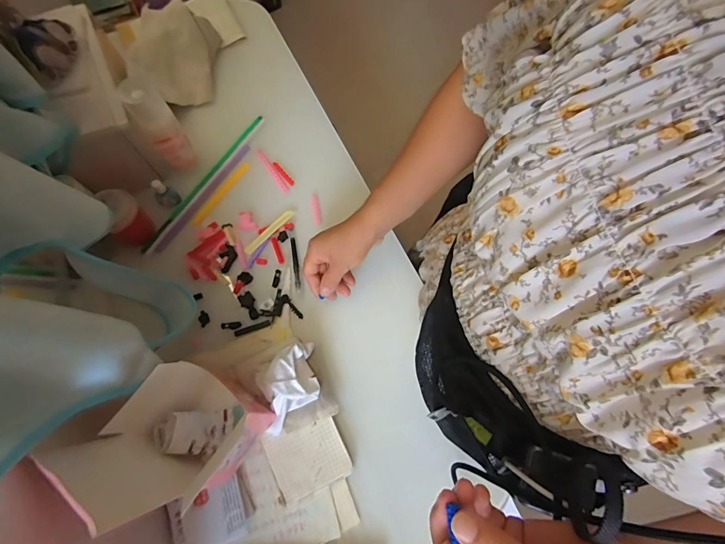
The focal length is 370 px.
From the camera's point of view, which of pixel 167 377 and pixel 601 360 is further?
pixel 167 377

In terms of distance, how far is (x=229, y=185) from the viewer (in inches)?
22.58

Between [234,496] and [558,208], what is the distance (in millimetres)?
448

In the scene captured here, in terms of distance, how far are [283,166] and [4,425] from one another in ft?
1.500

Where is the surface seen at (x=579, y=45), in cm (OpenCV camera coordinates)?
(10.6, -11.0, 18.2)

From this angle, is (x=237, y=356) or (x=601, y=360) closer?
(x=601, y=360)

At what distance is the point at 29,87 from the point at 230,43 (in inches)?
15.70

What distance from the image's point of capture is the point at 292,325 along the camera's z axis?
50.6 cm

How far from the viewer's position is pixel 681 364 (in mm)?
166

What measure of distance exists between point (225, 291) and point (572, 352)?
446 mm

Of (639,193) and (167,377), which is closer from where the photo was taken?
(639,193)

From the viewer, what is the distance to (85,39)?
50.6 cm

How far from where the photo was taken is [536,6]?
0.781ft

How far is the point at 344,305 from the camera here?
527 mm

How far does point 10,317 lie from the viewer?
0.740 ft

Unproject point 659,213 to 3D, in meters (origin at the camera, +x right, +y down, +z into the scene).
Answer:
(0.130, -0.026, 0.163)

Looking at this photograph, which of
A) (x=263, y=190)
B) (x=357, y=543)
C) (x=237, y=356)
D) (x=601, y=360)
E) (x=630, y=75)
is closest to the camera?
(x=630, y=75)

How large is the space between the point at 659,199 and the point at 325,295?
371 mm

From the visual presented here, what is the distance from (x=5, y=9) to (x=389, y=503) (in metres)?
0.732

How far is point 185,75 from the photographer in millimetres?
607

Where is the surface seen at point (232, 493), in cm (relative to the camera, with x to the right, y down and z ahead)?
(-14.9, 25.5, 42.9)

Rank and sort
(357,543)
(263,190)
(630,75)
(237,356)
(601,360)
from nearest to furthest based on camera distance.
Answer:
(630,75), (601,360), (357,543), (237,356), (263,190)

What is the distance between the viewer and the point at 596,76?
174mm
